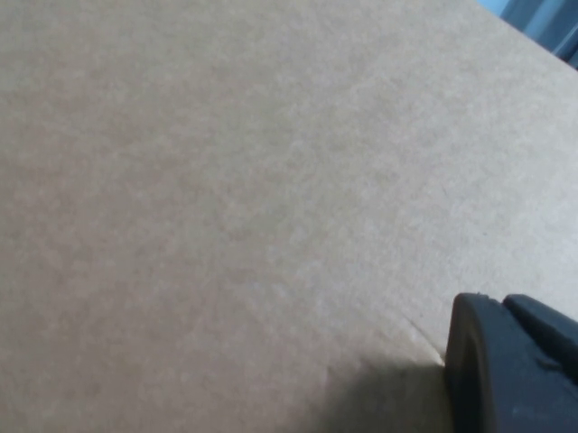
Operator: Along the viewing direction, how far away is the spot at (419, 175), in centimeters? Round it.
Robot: 17 cm
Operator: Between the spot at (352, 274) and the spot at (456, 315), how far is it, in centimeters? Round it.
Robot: 4 cm
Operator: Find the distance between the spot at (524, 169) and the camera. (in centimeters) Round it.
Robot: 19 cm
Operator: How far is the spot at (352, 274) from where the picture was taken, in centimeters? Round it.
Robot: 14 cm
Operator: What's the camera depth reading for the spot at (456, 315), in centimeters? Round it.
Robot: 11 cm
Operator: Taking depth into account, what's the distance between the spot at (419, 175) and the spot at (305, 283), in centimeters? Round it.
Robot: 6 cm
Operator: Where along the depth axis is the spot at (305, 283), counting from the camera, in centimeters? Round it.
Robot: 14 cm
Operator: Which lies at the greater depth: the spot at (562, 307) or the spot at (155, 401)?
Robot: the spot at (562, 307)
